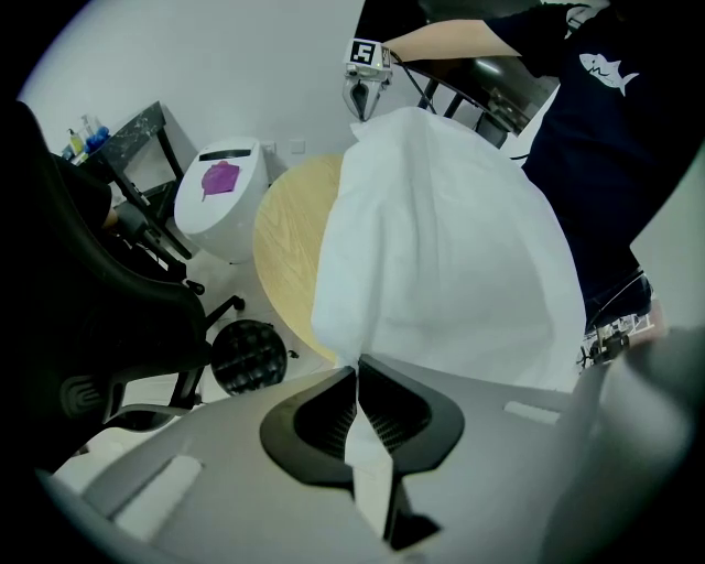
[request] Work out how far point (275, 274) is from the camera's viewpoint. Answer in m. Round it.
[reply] The depth is 0.24m.
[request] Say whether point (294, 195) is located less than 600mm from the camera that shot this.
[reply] Yes.
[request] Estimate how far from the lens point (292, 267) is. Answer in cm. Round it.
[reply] Estimated at 25cm.
